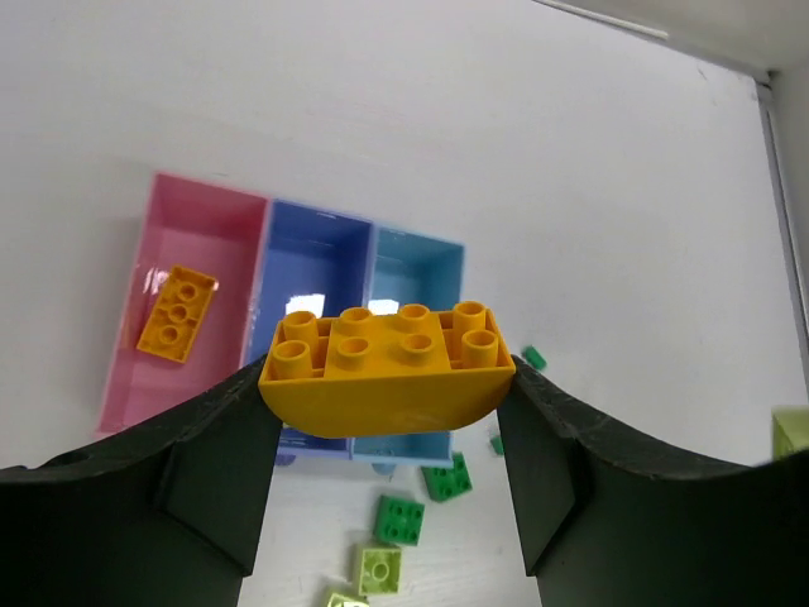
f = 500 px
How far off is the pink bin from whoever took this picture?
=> Approximately 0.380 m.
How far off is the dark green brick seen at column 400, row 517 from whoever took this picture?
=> Approximately 0.380 m.
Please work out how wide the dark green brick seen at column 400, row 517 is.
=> Approximately 0.035 m.
